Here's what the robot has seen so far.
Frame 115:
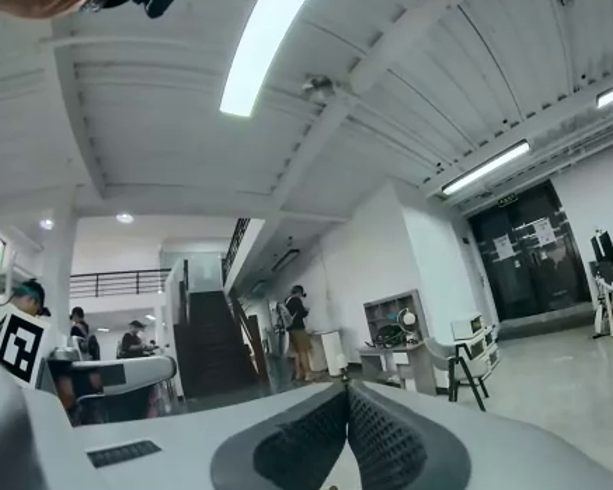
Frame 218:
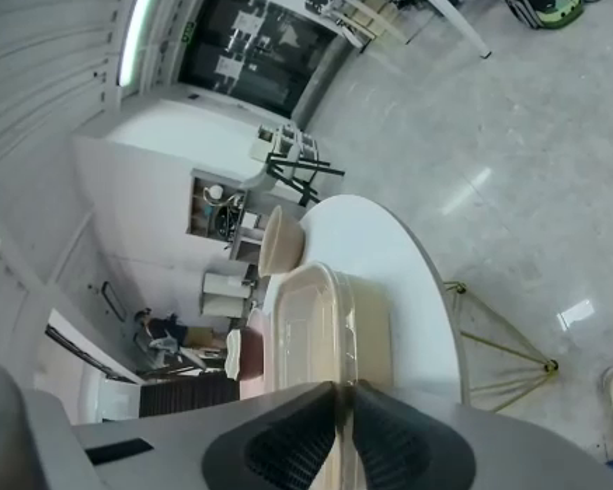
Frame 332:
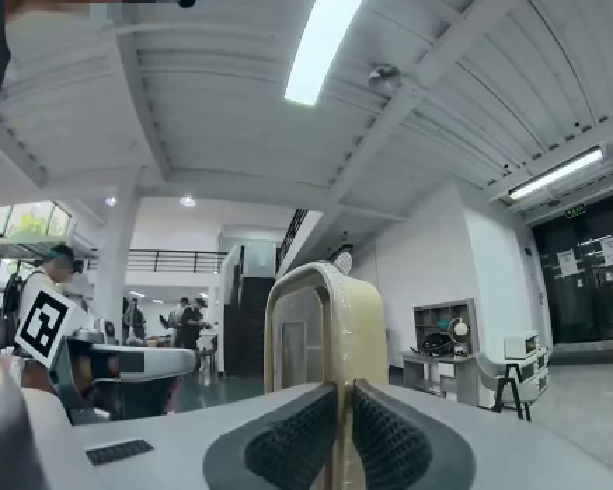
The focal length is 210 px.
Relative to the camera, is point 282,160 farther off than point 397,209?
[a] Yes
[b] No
[b]
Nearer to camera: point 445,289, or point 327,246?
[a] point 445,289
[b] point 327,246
[a]
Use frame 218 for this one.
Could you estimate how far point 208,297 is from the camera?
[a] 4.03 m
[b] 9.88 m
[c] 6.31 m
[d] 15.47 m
[a]
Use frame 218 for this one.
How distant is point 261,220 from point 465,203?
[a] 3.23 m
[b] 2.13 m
[b]
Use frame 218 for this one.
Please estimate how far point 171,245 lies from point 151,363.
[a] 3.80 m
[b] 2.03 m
[a]
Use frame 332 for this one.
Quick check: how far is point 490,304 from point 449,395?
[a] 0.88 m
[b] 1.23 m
[b]
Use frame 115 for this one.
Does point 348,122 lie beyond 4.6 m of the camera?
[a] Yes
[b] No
[b]
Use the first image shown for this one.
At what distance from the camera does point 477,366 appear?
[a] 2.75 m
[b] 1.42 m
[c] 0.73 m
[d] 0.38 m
[b]
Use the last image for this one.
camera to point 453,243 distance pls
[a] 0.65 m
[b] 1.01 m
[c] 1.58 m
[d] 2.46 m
[d]
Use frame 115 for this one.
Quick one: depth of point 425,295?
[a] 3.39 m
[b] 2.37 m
[b]
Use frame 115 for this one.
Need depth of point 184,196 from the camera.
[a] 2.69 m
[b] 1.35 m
[a]
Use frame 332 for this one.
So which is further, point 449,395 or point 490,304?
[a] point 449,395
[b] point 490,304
[b]
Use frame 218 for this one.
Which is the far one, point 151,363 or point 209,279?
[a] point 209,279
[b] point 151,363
[b]
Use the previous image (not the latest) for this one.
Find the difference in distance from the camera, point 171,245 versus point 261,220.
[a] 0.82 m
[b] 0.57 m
[a]
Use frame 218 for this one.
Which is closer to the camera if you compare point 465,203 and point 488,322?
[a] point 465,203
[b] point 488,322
[b]
